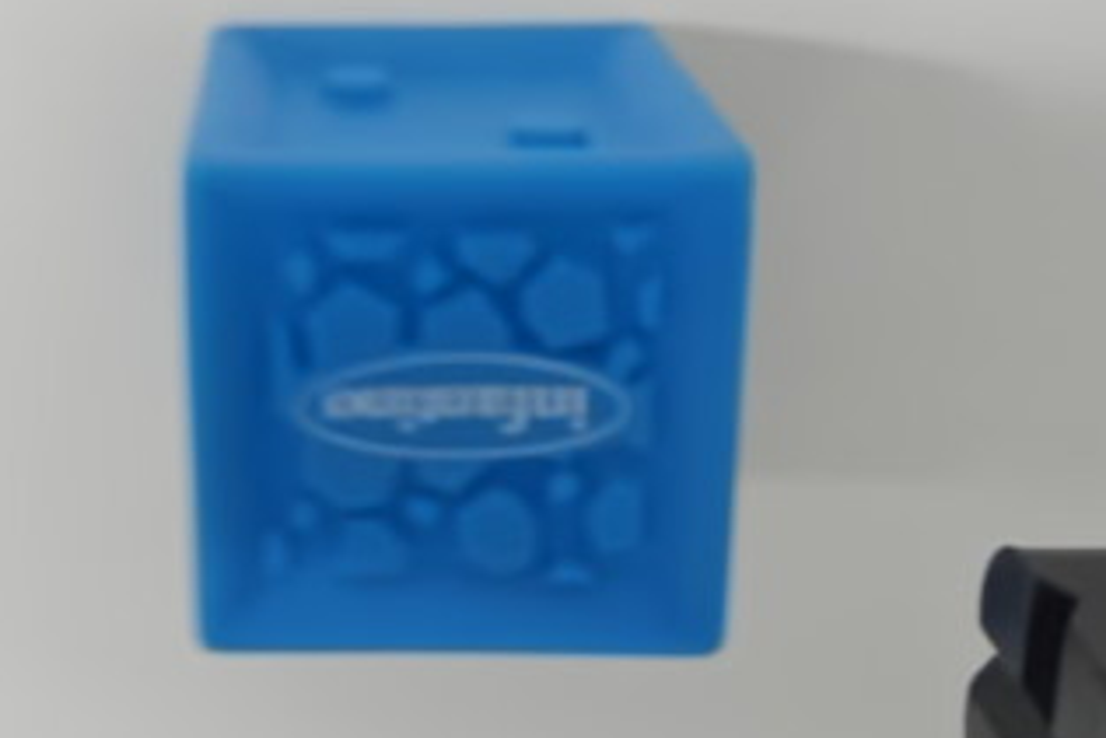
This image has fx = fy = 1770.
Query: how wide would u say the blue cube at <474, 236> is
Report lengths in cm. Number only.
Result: 5.3
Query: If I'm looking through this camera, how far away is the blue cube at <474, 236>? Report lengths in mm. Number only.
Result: 170
